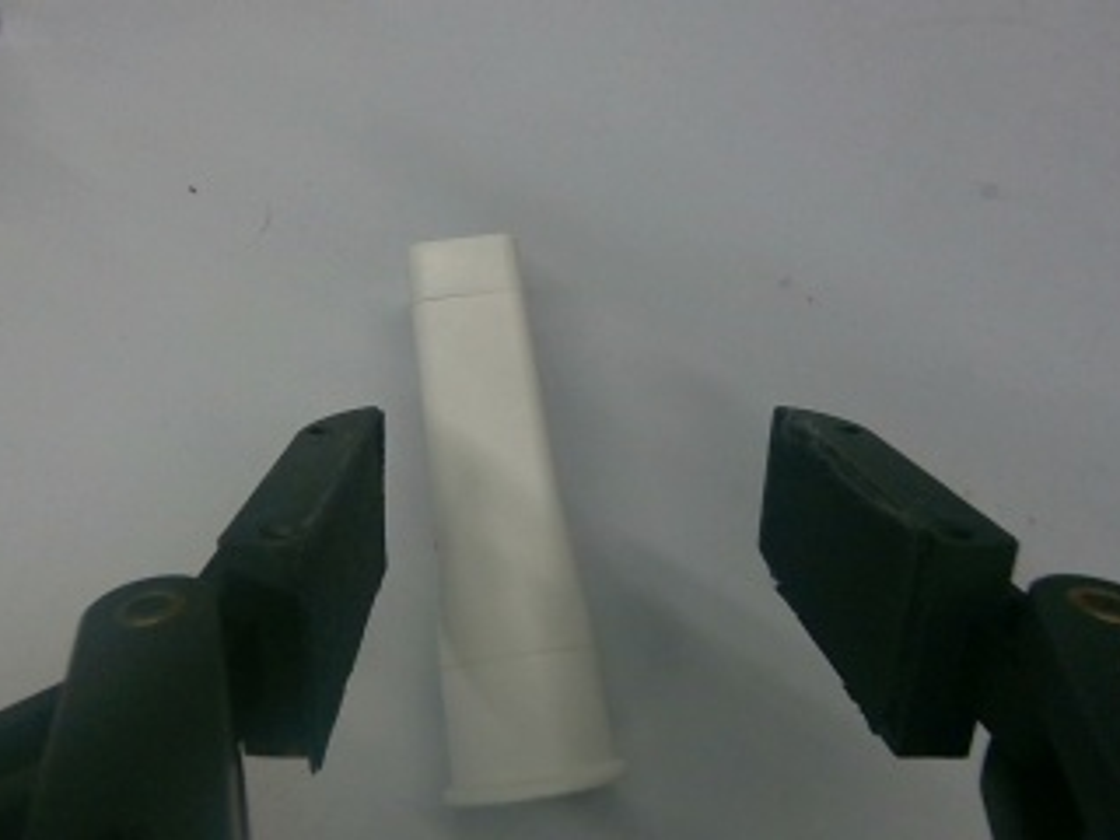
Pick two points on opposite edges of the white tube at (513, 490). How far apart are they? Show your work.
Physical span: about 8.5 cm
Edge pixels: (497, 235), (534, 794)
Span in the image = sqrt((534 - 497)^2 + (794 - 235)^2) = 560 px
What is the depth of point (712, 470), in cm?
13.8
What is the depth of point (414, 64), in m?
0.164
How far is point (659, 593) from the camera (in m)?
0.131
